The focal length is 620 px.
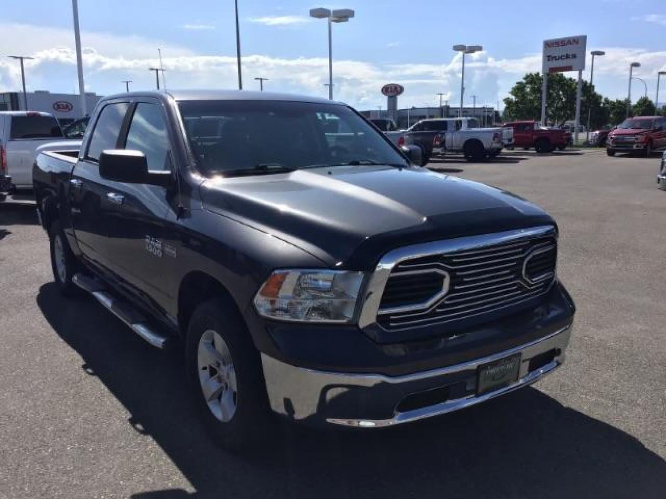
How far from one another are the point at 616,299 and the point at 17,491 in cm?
526

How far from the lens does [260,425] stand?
3.04m

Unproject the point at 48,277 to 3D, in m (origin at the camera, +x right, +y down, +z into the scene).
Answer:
(-3.21, 0.32, 7.03)

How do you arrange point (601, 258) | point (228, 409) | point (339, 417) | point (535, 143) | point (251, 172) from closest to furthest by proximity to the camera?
1. point (339, 417)
2. point (228, 409)
3. point (251, 172)
4. point (601, 258)
5. point (535, 143)

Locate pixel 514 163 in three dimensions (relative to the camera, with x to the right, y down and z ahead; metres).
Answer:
(7.79, -3.71, 26.80)

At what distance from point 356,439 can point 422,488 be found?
0.54m

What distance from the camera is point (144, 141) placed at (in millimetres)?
4270

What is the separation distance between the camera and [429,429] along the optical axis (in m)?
3.56

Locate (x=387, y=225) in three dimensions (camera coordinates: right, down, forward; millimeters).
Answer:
(246, -108, 2814)

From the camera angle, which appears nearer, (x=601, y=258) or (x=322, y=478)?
(x=322, y=478)

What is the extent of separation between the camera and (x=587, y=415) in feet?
12.1

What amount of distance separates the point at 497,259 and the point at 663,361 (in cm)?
225

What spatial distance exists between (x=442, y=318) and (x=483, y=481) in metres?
0.87

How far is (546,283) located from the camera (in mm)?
3426

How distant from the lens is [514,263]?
314cm

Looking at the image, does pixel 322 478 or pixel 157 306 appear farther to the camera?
pixel 157 306

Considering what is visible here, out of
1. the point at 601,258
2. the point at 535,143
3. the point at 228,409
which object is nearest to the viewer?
the point at 228,409

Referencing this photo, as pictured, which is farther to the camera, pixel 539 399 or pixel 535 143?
pixel 535 143

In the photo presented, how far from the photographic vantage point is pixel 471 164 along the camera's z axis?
2714cm

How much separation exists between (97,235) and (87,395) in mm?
1309

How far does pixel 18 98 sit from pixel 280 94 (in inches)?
2863

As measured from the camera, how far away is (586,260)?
766 centimetres

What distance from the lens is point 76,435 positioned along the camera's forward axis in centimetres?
348
